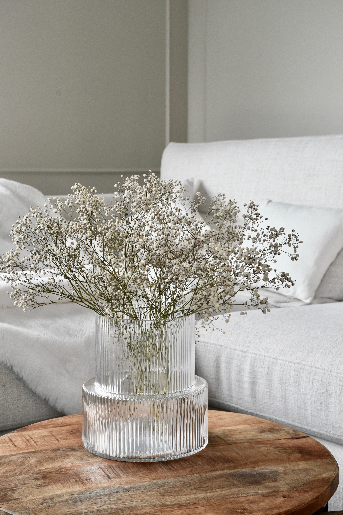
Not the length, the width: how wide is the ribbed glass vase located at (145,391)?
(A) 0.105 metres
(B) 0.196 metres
B
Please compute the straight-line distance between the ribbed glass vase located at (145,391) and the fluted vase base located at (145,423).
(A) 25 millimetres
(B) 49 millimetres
B
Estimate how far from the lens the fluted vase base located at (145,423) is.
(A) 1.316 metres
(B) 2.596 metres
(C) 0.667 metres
A
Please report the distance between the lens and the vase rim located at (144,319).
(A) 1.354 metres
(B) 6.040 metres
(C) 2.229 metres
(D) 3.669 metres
A
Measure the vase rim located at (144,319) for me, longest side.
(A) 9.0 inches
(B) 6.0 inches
B
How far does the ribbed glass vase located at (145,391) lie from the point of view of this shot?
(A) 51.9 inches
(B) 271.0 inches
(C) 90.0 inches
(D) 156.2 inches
A
